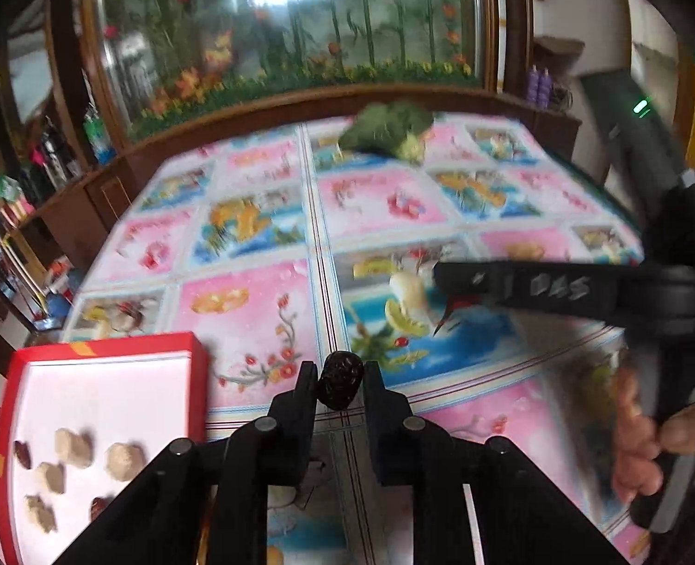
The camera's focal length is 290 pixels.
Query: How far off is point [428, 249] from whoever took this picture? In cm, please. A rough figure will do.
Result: 25 centimetres
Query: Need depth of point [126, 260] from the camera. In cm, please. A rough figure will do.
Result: 27 centimetres
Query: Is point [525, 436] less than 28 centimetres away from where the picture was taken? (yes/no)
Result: yes
